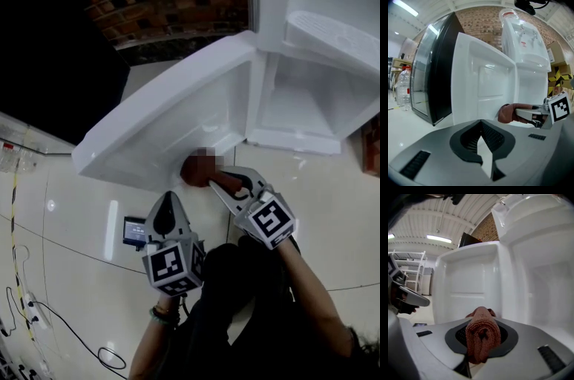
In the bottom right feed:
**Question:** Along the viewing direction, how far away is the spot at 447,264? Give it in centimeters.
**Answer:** It's 22.5 cm away.

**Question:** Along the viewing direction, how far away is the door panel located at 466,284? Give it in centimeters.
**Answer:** It's 19.0 cm away.

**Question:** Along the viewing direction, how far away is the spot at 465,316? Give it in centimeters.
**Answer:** It's 17.9 cm away.

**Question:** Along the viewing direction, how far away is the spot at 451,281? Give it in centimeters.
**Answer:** It's 21.0 cm away.

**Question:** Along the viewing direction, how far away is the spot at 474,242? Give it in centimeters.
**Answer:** It's 66.2 cm away.

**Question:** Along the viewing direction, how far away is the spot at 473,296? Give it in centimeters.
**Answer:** It's 17.8 cm away.

